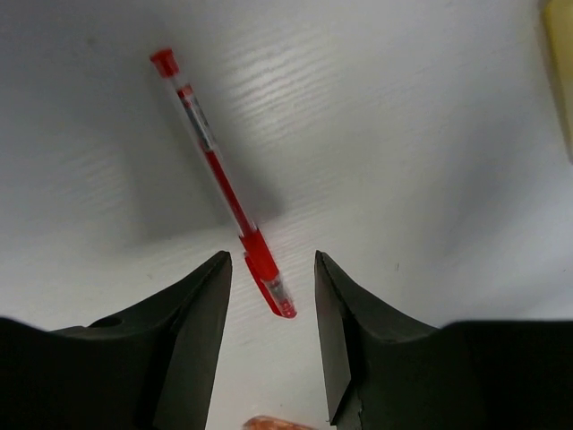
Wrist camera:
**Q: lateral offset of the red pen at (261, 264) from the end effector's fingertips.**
0.7 centimetres left.

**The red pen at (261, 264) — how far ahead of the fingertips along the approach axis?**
1.4 centimetres.

